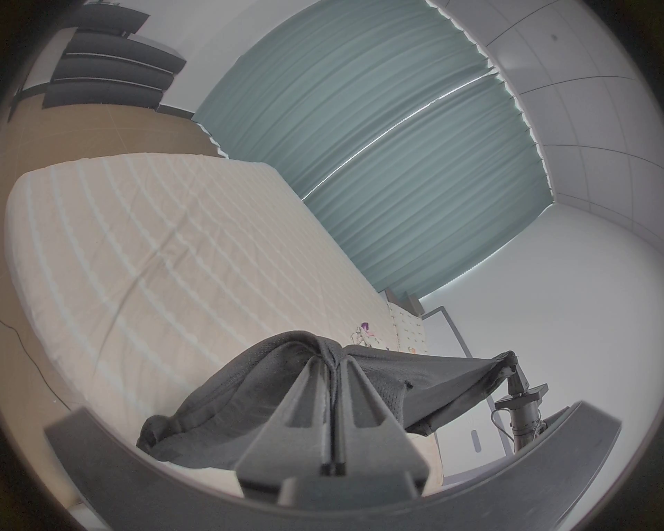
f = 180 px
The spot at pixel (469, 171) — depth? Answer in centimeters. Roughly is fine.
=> 134 cm
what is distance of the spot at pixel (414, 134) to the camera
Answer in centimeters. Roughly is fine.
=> 129 cm
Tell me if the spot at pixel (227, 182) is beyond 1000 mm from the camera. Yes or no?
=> no
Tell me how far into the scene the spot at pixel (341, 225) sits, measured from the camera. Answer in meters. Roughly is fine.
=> 1.75 m
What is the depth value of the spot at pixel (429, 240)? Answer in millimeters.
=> 1707 mm
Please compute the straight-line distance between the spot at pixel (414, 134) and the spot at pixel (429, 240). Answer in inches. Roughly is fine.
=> 41 in
